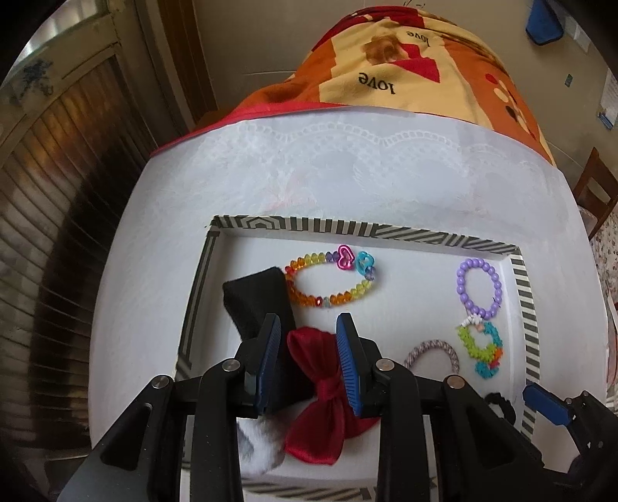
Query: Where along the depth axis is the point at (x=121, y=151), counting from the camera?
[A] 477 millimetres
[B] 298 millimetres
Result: B
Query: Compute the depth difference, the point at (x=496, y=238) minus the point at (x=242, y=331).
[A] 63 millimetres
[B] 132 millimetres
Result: A
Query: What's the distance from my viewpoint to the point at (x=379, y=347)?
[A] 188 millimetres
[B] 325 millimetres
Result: A
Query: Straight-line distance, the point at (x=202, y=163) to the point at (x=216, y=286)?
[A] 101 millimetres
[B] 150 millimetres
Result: B
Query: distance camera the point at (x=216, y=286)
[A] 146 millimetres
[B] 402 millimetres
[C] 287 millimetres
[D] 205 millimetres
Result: D
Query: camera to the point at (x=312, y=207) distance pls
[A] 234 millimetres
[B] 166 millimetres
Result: A
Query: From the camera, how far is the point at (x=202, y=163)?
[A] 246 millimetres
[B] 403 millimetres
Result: A
